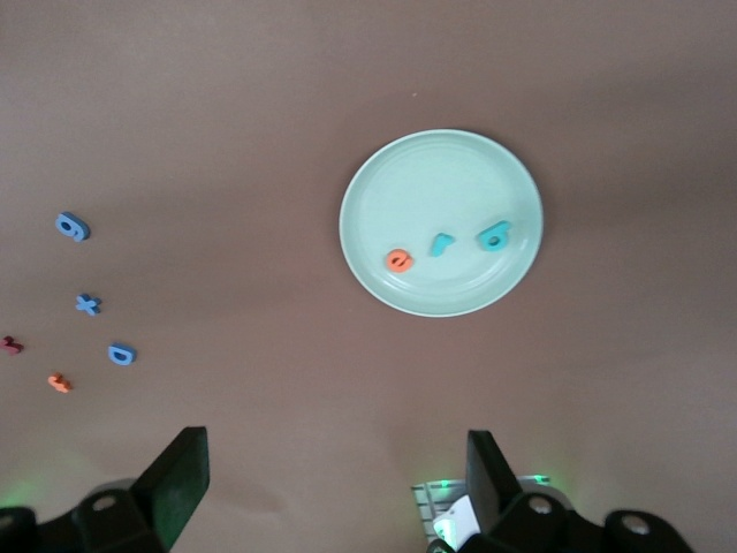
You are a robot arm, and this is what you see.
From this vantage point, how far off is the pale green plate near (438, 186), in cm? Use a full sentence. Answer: The distance from the camera to the pale green plate near (438, 186) is 44.1 centimetres.
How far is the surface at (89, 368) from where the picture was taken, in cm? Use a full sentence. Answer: Measured from the camera, the surface at (89, 368) is 62.0 centimetres away.
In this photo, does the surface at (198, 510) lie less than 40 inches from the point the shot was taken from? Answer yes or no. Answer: yes
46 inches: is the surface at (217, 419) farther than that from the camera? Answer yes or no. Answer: no
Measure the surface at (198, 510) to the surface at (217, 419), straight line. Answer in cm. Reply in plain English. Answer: Straight-line distance, the surface at (198, 510) to the surface at (217, 419): 23.4 centimetres.
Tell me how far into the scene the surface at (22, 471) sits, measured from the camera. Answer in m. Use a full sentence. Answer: Measured from the camera, the surface at (22, 471) is 0.753 metres away.
